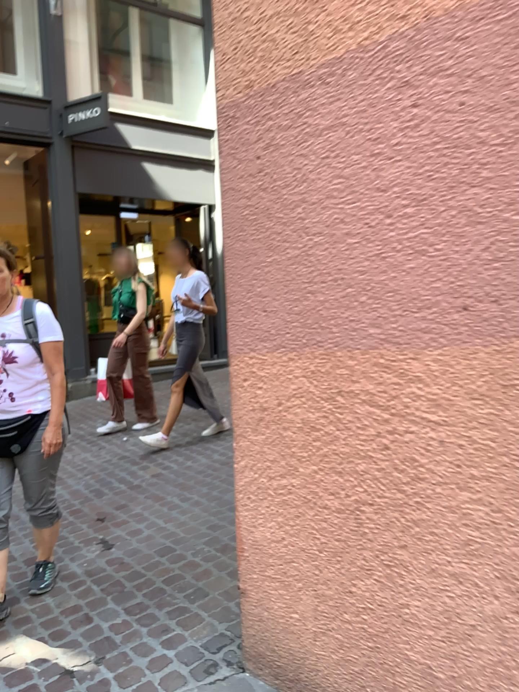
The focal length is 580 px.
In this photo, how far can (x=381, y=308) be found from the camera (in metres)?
1.47

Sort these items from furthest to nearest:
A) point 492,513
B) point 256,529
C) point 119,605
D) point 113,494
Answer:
point 113,494 > point 119,605 > point 256,529 > point 492,513

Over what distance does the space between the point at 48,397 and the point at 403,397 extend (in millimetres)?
1586

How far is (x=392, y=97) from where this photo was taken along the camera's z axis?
139 centimetres

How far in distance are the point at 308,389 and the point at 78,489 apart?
2.69m

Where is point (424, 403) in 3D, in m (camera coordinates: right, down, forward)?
(0.40, 0.14, 1.41)

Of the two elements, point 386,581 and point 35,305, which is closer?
point 386,581

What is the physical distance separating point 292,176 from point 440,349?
64 centimetres

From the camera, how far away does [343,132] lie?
150 cm

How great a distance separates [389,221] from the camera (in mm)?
1428

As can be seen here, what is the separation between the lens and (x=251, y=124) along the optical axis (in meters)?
1.70

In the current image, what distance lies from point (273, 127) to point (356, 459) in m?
0.96

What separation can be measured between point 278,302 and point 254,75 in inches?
25.9

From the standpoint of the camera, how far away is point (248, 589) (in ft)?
6.20

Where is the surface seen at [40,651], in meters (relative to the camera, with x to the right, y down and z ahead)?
(-0.81, 1.13, 2.13)

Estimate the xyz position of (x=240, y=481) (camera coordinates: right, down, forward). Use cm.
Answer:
(-6, 44, 188)

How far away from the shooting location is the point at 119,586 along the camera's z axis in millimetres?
2535

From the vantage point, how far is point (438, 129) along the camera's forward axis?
132 centimetres

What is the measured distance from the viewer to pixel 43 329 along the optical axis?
2.41 m

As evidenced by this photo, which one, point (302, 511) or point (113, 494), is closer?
point (302, 511)

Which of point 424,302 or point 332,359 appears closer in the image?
point 424,302

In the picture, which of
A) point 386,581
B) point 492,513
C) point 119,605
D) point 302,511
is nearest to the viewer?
point 492,513

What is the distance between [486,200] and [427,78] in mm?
323
